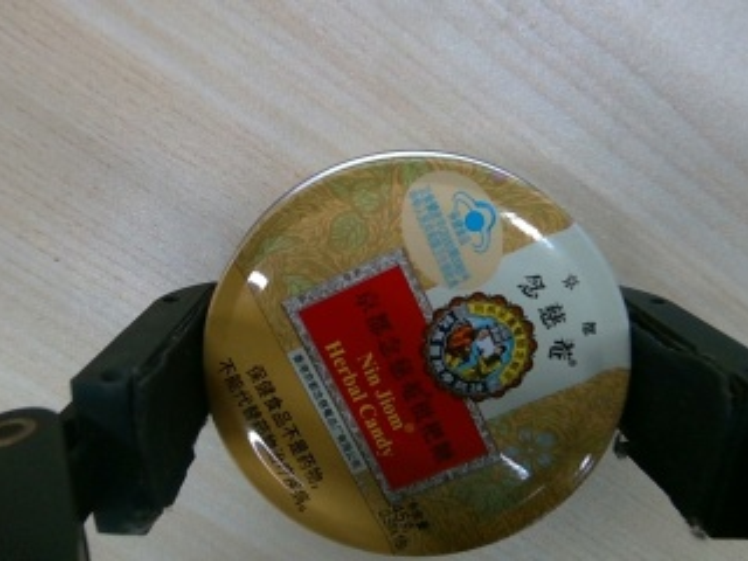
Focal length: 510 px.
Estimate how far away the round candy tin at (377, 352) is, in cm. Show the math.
Physical span ~ 6.0 cm
Edge pixels: (206, 352), (627, 352)
Apparent span = 627 - 206 = 421 px
Depth = focal length * physical span / apparent span = 510 * 6.0 / 421 = 7.3 cm
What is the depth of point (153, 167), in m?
0.100
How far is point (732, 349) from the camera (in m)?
0.066
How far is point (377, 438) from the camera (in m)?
0.074
